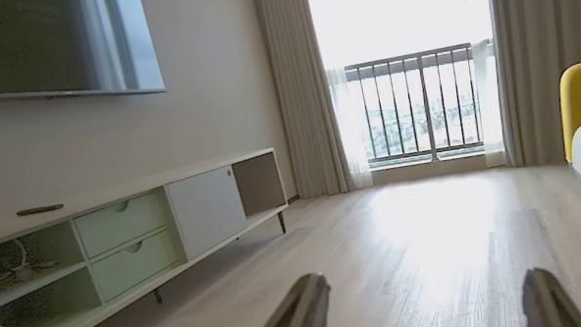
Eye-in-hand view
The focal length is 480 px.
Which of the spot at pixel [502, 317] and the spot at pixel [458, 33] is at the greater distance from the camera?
It's the spot at pixel [458, 33].
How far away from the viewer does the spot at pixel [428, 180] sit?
Its depth is about 337 centimeters.
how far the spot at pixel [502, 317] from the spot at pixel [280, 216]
Around 190 centimeters.
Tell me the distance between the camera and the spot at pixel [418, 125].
It's about 359 centimeters away.
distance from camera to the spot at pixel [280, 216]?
Depth: 300 centimeters.
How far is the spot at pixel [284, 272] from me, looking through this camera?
The depth is 212 centimeters.
